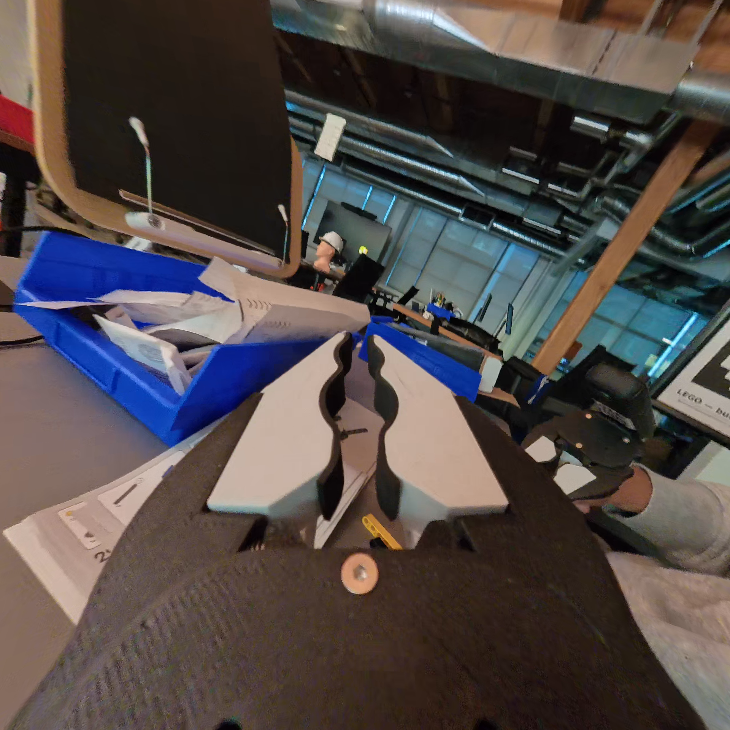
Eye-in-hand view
more distant of pixel x=621, y=580 / pixel x=49, y=507 = pixel x=621, y=580
sensor-to-pixel x=247, y=305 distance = 24.9 centimeters
distance camera to pixel x=681, y=447 = 299.7 centimeters
nearest to cam (pixel x=543, y=204|pixel x=26, y=516) = pixel x=26, y=516
distance from camera to pixel x=446, y=165 = 476.4 centimeters
pixel x=543, y=204–pixel x=621, y=580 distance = 573.4 centimeters
